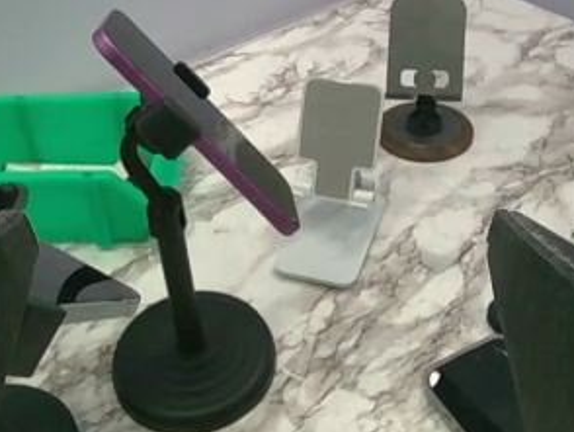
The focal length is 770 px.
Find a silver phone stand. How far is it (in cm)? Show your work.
Location: (338, 131)
Edges: (322, 283), (355, 85)
Size in the image = √((355 − 322)² + (283 − 85)²) = 201 px
True size ≈ 15.5 cm
Depth = focal length × true size ÷ size in the image = 770 × 15.5 ÷ 201 = 59.4 cm
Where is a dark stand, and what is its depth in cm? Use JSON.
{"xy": [196, 358], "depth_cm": 51.4}
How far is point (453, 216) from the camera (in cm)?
64.4
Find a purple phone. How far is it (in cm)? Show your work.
Location: (122, 43)
Edges: (103, 24), (298, 219)
Size in the image = √((298 − 103)² + (219 − 24)²) = 276 px
True size ≈ 14.4 cm
Depth = focal length × true size ÷ size in the image = 770 × 14.4 ÷ 276 = 40.2 cm
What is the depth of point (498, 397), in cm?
48.6
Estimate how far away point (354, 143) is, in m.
0.590
